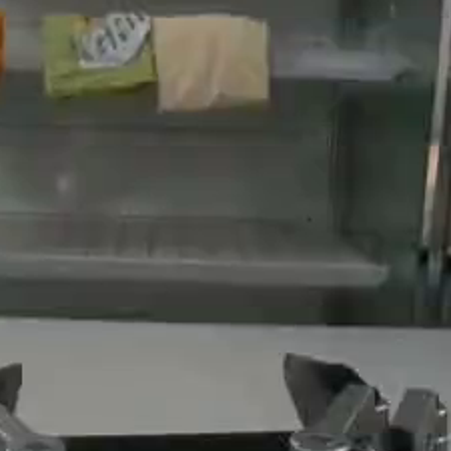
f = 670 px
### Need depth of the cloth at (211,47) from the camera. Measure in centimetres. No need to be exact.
112

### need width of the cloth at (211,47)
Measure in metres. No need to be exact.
0.19

